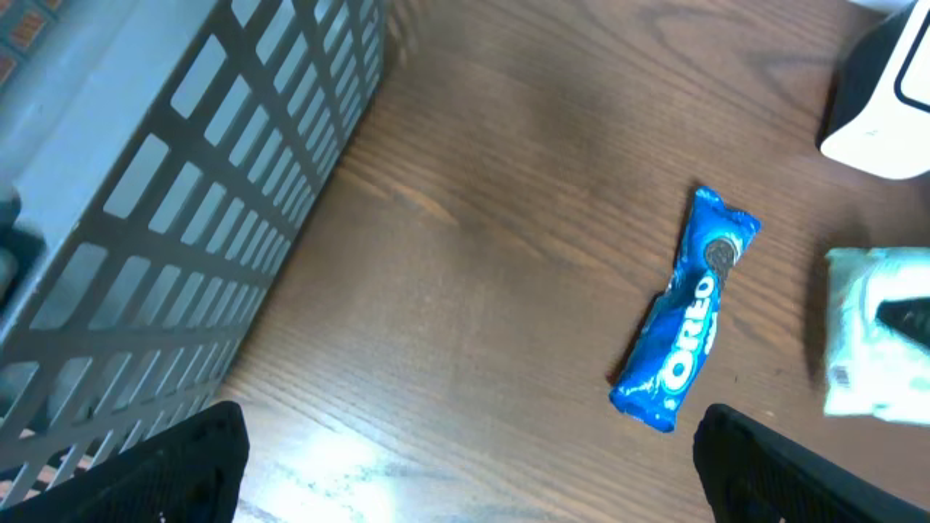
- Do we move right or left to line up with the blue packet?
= right
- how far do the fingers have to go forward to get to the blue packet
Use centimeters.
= 21.8
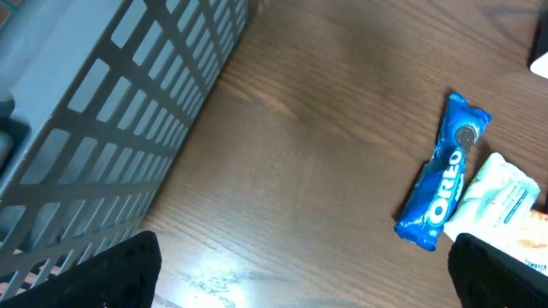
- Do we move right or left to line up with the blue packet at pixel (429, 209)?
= right
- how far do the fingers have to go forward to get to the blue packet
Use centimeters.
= 20.3
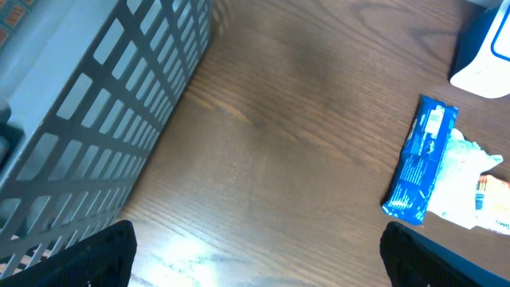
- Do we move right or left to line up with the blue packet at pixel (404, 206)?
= right
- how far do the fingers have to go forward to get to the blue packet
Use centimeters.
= 21.7
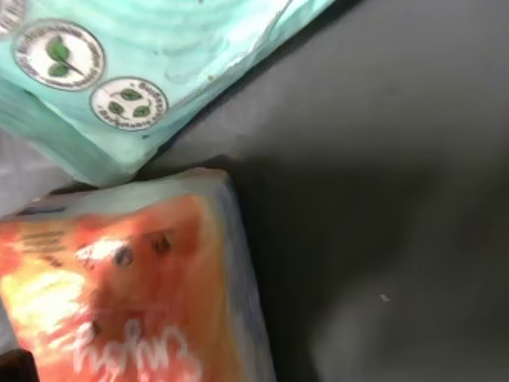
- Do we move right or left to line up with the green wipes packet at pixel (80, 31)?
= left
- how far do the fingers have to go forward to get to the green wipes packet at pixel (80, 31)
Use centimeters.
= 1.4
